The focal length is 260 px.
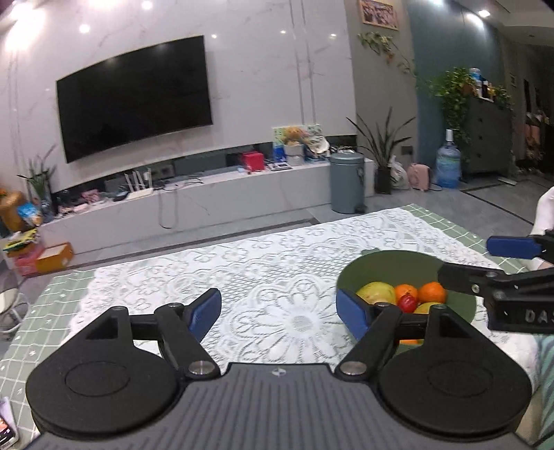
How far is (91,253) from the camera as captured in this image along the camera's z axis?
5.197 feet

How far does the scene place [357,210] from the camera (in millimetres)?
1758

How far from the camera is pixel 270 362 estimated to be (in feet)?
1.035

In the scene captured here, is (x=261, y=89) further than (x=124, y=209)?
Yes

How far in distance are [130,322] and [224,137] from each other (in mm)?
1934

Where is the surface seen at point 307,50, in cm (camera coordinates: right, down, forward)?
(23.4, -145.8, 170.2)

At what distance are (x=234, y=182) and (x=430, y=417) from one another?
1776 millimetres

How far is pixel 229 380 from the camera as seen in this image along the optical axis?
2.20 inches

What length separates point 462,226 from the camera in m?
1.445

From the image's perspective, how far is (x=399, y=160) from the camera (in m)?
2.290

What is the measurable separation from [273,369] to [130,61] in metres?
2.073

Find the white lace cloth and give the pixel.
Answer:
(259, 270)

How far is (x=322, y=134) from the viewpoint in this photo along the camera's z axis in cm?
201.2

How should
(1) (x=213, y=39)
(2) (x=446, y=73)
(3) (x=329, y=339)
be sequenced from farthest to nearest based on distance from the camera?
1. (2) (x=446, y=73)
2. (1) (x=213, y=39)
3. (3) (x=329, y=339)

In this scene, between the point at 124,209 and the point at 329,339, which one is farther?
the point at 124,209

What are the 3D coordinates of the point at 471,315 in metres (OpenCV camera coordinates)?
(0.236, 0.103, 0.238)

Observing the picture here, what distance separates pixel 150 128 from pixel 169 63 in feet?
1.627

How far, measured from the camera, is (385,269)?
383mm
